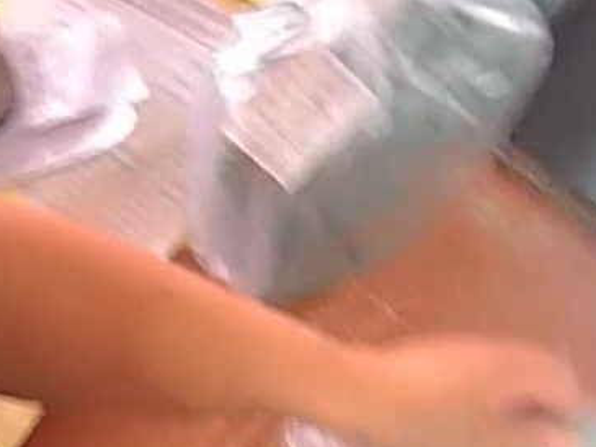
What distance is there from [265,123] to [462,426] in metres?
0.185

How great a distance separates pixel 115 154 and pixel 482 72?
0.972 feet

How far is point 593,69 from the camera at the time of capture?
4.083 feet

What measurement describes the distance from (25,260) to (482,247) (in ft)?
1.372

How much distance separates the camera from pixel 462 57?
0.526 meters

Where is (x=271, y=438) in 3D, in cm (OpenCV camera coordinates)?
(-1.9, 14.5, 63.6)

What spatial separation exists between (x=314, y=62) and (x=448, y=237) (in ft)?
0.816

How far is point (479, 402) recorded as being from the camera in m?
0.439

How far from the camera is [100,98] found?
0.703 m

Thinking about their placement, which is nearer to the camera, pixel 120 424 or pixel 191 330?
pixel 191 330

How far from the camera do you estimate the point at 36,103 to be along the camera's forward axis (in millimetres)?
713

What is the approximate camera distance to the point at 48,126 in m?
0.691

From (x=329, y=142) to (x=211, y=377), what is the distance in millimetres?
151

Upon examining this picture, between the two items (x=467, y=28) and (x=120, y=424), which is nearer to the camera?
(x=467, y=28)

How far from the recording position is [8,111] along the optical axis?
26.97 inches

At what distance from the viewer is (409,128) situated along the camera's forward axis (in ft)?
1.752

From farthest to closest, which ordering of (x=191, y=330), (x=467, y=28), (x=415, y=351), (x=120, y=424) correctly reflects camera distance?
(x=120, y=424)
(x=467, y=28)
(x=415, y=351)
(x=191, y=330)

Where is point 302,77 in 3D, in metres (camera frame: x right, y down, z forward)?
(0.001, -0.078, 0.510)

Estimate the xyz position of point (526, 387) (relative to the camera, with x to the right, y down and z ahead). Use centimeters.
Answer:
(10.5, 7.7, 45.3)

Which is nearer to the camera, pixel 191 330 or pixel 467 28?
pixel 191 330

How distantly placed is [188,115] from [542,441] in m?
0.388

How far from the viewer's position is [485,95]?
51.8 centimetres

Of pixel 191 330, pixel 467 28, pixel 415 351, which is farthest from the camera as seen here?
pixel 467 28
